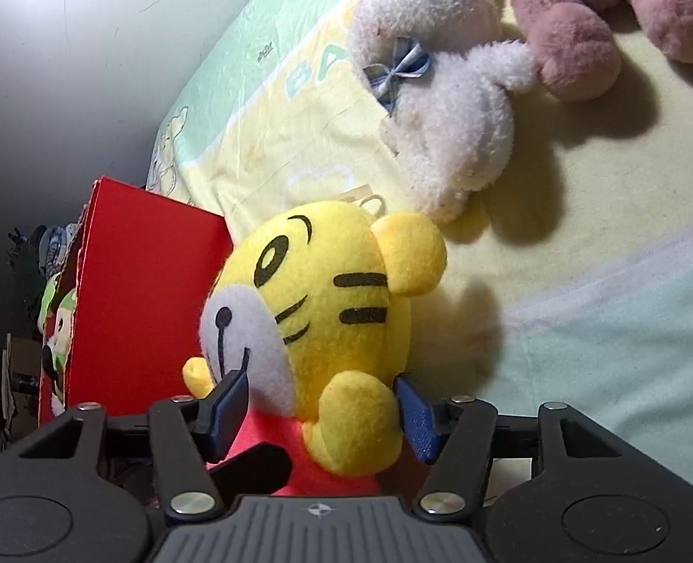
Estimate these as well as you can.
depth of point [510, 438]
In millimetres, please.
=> Approx. 87 mm
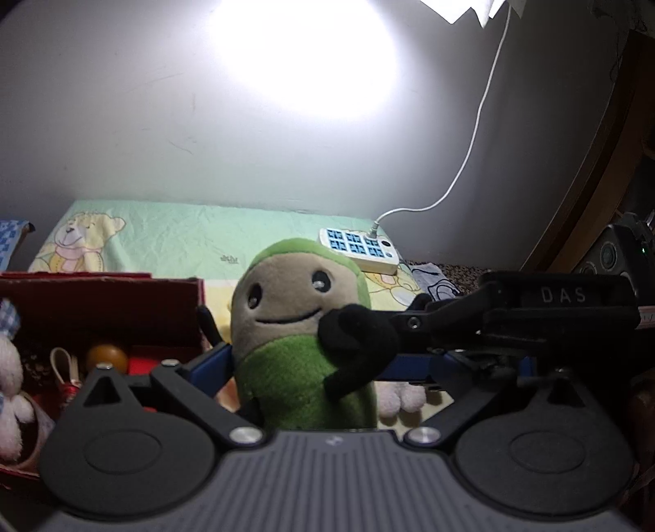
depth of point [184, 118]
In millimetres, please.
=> Approx. 495 mm
